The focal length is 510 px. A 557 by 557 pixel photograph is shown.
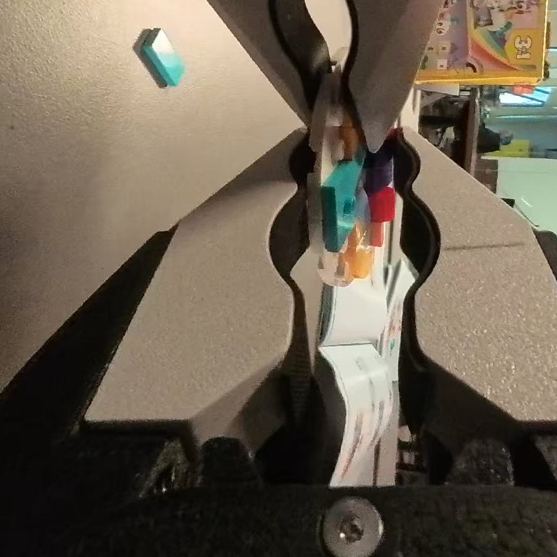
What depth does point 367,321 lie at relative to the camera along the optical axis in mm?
426

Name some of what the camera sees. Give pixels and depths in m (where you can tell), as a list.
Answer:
- teal tile (161, 57): 0.142 m
- assembly (344, 201): 0.112 m
- open instruction booklet (361, 392)

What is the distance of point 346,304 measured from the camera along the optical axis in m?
0.37

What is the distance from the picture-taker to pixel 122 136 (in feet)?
0.46

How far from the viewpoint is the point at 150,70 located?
145mm

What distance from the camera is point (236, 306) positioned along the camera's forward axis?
3.32 inches

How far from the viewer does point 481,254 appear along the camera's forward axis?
86 millimetres

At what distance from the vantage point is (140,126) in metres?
0.14
